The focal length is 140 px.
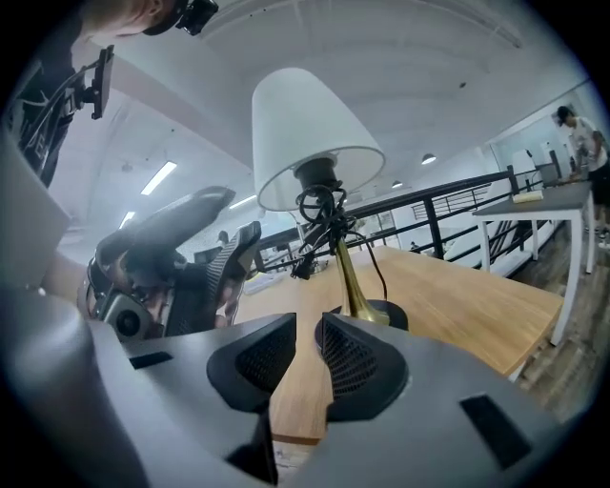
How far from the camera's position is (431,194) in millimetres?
837

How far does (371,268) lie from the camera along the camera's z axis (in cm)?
47.6

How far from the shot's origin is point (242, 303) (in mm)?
490

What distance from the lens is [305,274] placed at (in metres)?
0.199

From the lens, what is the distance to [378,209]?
2.999ft

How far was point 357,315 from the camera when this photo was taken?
0.163m

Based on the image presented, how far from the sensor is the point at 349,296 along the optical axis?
17.1cm

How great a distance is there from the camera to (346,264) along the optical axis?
0.172 m

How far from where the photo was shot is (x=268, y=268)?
43.20 inches
